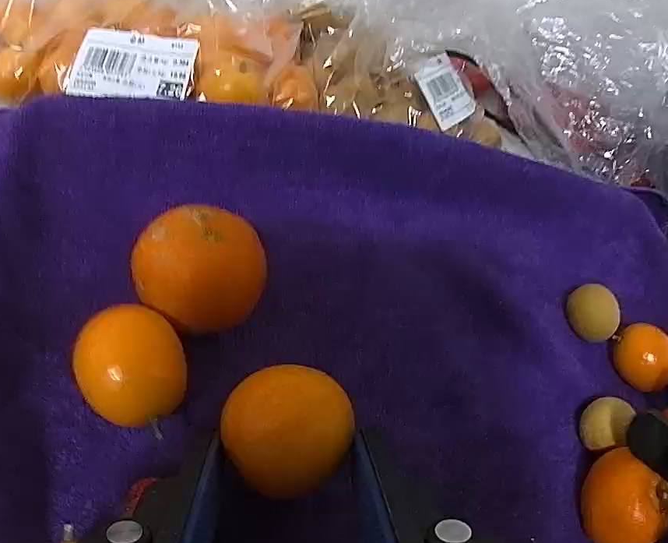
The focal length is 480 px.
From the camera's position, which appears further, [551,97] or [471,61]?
[551,97]

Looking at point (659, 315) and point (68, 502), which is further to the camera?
point (659, 315)

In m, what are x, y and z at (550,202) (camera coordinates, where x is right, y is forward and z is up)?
(0.113, 0.231, 0.038)

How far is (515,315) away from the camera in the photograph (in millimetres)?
198

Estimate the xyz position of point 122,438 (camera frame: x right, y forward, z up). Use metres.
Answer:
(-0.060, 0.121, -0.047)

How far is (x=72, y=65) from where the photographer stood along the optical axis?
18.0 cm

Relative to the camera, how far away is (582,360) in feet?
0.66

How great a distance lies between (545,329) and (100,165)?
0.19m

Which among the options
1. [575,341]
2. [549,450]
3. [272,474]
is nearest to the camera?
[272,474]

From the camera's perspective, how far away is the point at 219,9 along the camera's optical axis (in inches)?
7.87

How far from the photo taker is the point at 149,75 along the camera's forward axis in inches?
7.45

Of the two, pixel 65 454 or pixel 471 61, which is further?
pixel 471 61

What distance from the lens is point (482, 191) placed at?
218 millimetres

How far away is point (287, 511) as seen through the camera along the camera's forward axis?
0.13m

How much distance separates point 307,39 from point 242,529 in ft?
0.74

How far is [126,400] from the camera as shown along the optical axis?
11.1 cm

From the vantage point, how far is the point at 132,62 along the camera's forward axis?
0.613ft

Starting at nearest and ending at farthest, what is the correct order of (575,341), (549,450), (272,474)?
1. (272,474)
2. (549,450)
3. (575,341)

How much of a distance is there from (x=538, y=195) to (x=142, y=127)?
0.19 meters

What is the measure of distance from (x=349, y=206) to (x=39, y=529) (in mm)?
163

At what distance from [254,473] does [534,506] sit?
11.2cm

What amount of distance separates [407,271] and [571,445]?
0.10 metres

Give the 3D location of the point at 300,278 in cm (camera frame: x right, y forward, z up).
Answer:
(-1.2, 17.5, -0.3)
